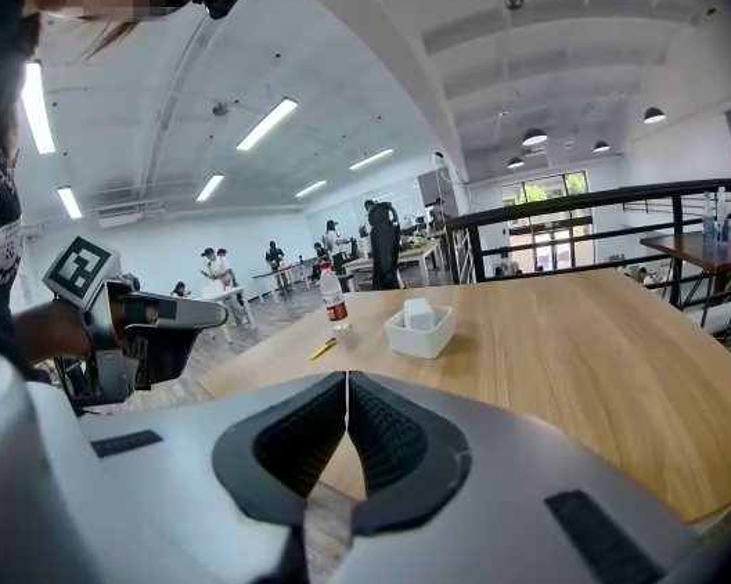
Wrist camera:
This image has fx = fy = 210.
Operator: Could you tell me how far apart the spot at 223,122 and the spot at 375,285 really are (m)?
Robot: 3.84 metres
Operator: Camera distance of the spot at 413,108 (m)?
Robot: 3.37 metres
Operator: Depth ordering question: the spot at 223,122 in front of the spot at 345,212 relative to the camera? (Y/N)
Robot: Y
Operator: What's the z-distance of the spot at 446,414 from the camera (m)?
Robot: 0.07 metres
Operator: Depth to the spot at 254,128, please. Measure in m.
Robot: 2.06 metres
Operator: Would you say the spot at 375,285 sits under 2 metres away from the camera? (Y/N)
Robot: Y
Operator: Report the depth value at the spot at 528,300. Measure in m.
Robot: 0.53 metres
